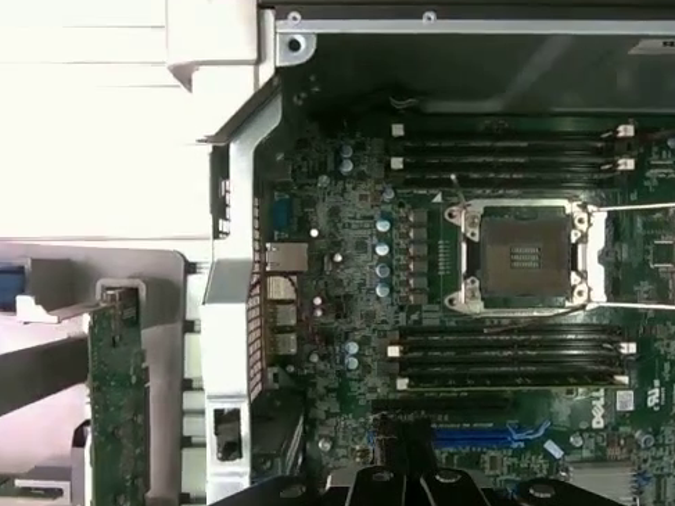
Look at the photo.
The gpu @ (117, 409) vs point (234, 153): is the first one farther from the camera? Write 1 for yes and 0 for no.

1

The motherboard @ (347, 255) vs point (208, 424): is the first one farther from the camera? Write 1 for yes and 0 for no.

1

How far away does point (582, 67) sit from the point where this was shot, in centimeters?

26.6 centimeters

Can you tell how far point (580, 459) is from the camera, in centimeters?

34.2 centimeters

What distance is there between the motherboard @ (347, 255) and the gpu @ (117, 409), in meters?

0.163 meters

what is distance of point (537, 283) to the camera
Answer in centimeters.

34.4 centimeters

